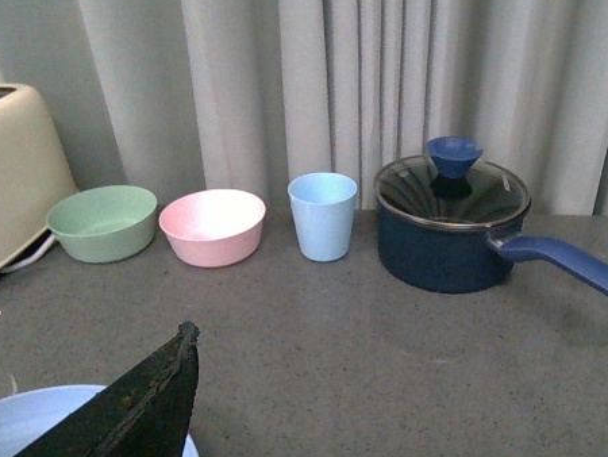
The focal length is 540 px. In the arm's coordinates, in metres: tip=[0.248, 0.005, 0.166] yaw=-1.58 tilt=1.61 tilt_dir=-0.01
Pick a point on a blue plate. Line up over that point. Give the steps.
Blue plate: pixel (2, 436)
Spot straight below the gripper: below the picture
Gap right in the picture ≈ -0.277 m
Gap up in the picture ≈ 0.186 m
Picture right, in the arm's axes = (cos(yaw), sin(yaw)) = (cos(-1.58), sin(-1.58)) = (-0.009, -1.000)
Picture up, in the arm's axes = (-sin(yaw), cos(yaw)) = (1.000, -0.009)
Move = gap right * picture right + gap up * picture up = -0.277 * (-0.009, -1.000) + 0.186 * (1.000, -0.009) = (0.188, 0.275) m
Target = tip + move = (0.248, 0.005) + (0.188, 0.275) = (0.436, 0.280) m
Distance to move = sqrt(0.188^2 + 0.275^2) = 0.333 m
Lined up before the move (within 0.02 m)? 0.333 >= 0.02, so no
